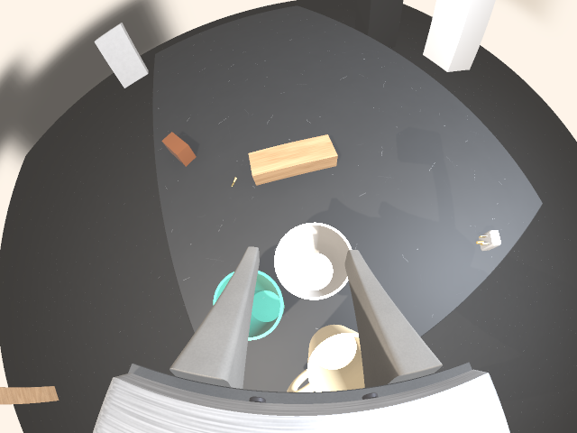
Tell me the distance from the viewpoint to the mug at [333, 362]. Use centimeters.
roughly 25.1 centimeters
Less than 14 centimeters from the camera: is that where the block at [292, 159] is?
no
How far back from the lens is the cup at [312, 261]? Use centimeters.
roughly 31.0 centimeters
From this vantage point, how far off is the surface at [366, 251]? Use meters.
roughly 0.311 meters
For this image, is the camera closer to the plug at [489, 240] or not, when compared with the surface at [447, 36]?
yes
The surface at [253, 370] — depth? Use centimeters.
roughly 25.8 centimeters
